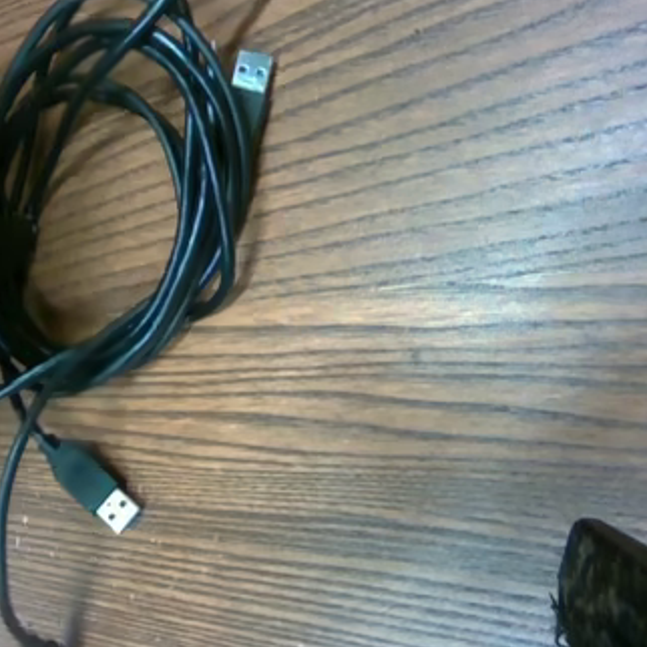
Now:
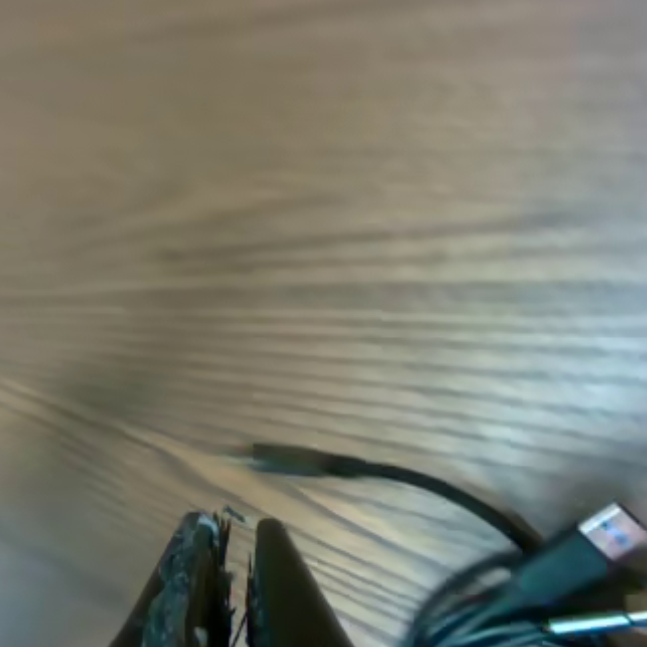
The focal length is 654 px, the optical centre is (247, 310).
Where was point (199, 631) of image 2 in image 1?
on the gripper
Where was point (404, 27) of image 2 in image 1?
out of view
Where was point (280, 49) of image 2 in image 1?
out of view
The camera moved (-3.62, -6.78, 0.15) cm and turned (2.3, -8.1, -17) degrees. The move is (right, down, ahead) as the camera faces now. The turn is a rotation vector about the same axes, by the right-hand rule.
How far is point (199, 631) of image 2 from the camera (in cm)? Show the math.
Match in image 1: it moves with the camera, so can't triangulate
Depth by eye ≈ 6.2 cm
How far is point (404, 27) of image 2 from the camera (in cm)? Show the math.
Match in image 1: out of view, so can't triangulate
Depth by eye ≈ 26.8 cm
